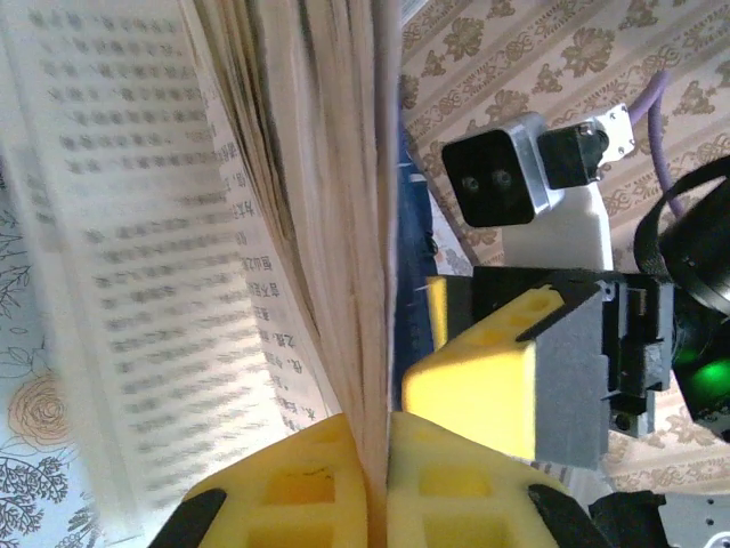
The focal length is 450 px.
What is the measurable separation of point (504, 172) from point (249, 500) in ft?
0.516

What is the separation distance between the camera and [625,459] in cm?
72.4

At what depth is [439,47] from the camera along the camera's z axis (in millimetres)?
750

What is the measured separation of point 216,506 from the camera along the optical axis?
2.37 inches

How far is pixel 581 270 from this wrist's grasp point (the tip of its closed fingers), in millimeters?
122

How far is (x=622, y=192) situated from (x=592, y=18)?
248 mm

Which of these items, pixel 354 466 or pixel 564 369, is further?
pixel 564 369

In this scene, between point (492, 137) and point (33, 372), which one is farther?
point (33, 372)

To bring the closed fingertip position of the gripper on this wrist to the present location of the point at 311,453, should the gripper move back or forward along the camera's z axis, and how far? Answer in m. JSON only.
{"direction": "back", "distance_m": 0.019}

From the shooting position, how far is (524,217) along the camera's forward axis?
0.183 metres

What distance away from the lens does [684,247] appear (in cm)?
19.9

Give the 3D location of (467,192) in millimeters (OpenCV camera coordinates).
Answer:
(45, -37, 202)

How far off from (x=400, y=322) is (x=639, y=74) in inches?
25.55

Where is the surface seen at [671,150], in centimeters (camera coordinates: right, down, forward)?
(41.4, -17.1, 60.2)

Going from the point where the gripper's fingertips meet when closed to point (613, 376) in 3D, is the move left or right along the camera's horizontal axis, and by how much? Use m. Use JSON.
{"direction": "right", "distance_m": 0.085}

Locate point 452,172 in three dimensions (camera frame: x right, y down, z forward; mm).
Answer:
(38, -47, 204)

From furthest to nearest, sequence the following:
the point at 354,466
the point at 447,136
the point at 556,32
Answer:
the point at 447,136 > the point at 556,32 > the point at 354,466

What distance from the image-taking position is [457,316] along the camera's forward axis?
8.11 inches

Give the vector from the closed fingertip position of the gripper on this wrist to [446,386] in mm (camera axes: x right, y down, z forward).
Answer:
(21, -2, 34)

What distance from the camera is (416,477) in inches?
2.63

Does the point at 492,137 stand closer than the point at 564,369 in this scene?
No

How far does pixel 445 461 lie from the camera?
0.235ft

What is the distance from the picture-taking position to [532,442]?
0.408 feet

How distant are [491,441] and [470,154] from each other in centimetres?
11.8

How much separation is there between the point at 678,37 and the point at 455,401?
2.234 feet

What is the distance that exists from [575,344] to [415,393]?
0.051 meters

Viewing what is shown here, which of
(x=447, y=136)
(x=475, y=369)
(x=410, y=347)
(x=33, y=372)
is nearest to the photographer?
(x=475, y=369)
